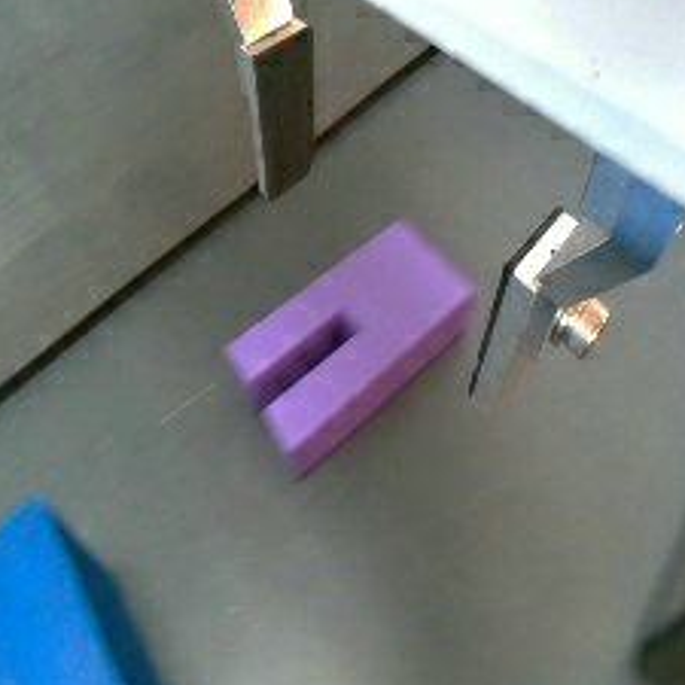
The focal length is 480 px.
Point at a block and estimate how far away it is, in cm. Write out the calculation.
Location: (321, 363)
Endpoints: (263, 412), (455, 267)
Size in pixels = sqrt((455 - 263)**2 + (412 - 267)**2) = 241 px
Real size ~ 10.3 cm
Depth = focal length * real size / size in pixels = 480 * 10.3 / 241 = 20.5 cm
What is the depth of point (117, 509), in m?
0.20
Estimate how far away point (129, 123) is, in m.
0.25
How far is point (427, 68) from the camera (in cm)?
35.5
